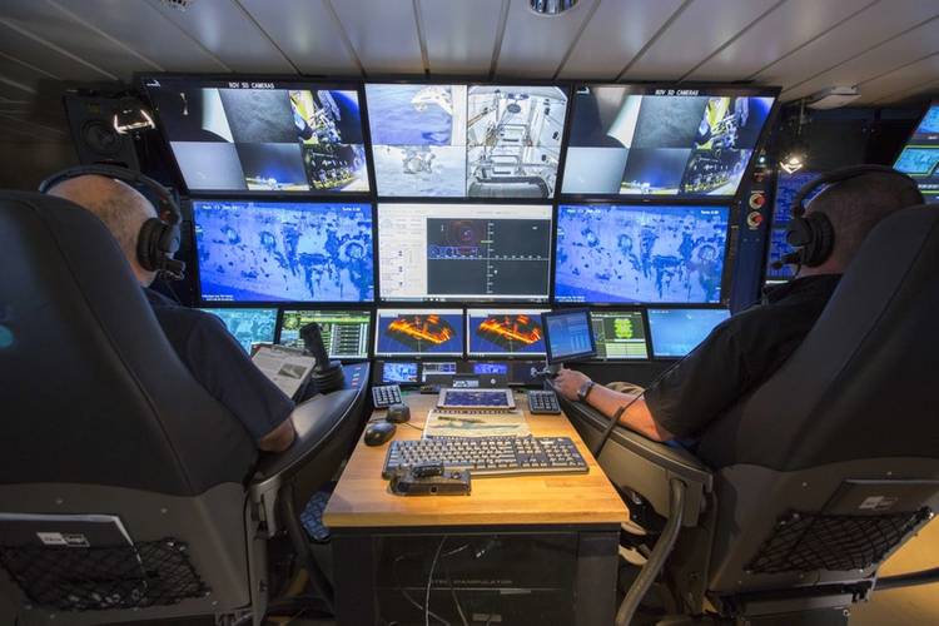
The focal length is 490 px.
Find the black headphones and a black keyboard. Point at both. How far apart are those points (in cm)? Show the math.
Black headphones: at (152, 229), depth ≈ 96.4 cm
Black keyboard: at (487, 455), depth ≈ 106.6 cm
Gap across the image ≈ 81.1 cm
Depth gap = 106.6 − 96.4 = 10.2 cm
Total distance = √(gap across the image² + depth gap²) = √(81.1² + 10.2²) = 81.7 cm
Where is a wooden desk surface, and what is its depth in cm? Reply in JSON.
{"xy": [486, 493], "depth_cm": 96.0}
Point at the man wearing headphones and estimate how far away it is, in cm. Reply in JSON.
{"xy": [763, 321], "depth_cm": 96.9}
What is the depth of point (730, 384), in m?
0.98
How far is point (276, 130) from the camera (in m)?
1.50
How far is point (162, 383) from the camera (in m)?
0.75
